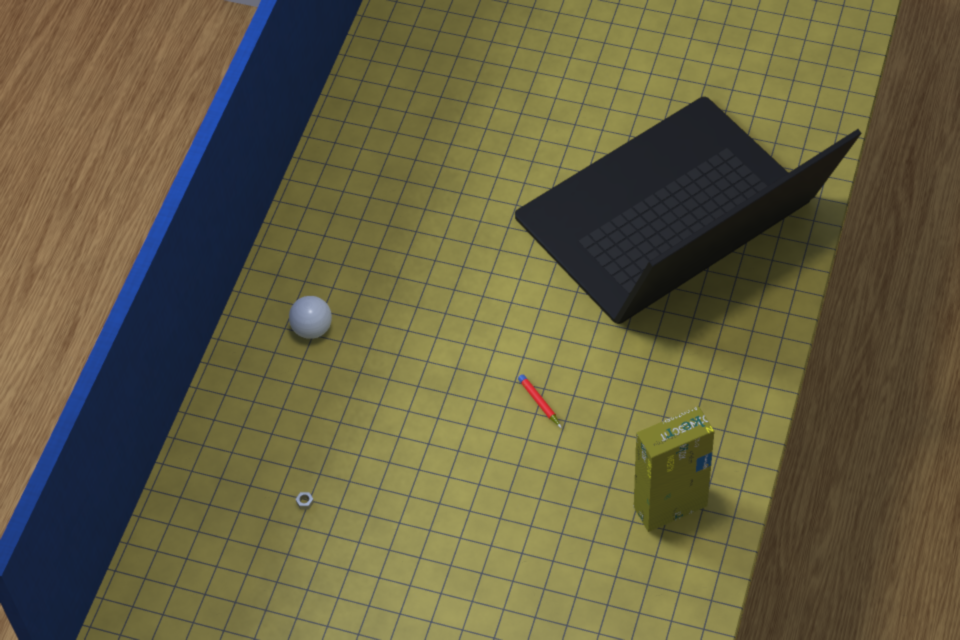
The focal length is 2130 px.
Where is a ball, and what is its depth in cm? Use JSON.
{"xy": [310, 317], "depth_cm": 280.1}
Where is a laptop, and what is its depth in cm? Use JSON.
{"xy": [668, 206], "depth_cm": 292.9}
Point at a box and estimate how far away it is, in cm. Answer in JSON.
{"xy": [673, 468], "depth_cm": 255.4}
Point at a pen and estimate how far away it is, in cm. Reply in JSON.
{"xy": [538, 399], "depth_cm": 276.3}
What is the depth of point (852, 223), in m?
3.839
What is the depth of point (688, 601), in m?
2.601
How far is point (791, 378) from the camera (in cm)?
277.7
